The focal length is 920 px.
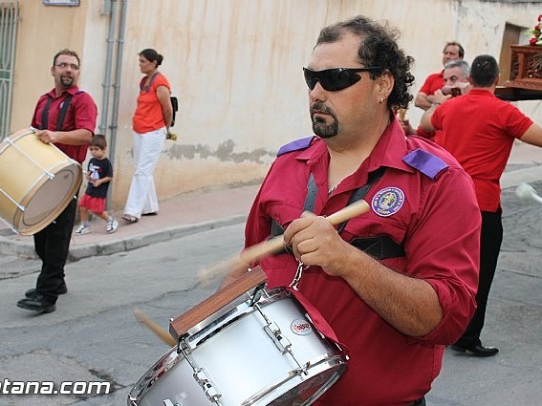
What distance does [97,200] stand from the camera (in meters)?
9.74

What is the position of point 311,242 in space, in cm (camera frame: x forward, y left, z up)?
(238, -10, -10)

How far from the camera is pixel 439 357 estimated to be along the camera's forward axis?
2852 mm

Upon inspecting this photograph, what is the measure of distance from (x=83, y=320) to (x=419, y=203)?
465 cm

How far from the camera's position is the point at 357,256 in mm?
2431

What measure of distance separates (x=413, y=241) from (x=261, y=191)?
1.88 feet

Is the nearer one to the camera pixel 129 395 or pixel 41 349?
pixel 129 395

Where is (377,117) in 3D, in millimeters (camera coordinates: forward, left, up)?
(2829, -325, 263)

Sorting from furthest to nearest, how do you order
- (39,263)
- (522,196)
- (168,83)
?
(168,83) > (39,263) > (522,196)

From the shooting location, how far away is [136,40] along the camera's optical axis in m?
10.6

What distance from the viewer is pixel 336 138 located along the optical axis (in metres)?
2.77

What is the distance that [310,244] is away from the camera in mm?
2383

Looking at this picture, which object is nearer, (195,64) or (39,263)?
(39,263)

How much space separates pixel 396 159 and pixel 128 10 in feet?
27.1

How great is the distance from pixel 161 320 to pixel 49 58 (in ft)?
15.6

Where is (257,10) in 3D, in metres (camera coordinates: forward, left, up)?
(12.09, 0.18, 2.53)

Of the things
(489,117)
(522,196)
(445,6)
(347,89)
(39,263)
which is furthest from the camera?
(445,6)

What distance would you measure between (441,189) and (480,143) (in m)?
3.51

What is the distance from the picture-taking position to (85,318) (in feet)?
22.6

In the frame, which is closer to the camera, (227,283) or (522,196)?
(227,283)

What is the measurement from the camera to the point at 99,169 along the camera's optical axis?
31.7ft

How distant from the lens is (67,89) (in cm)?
705

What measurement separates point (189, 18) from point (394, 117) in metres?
8.64
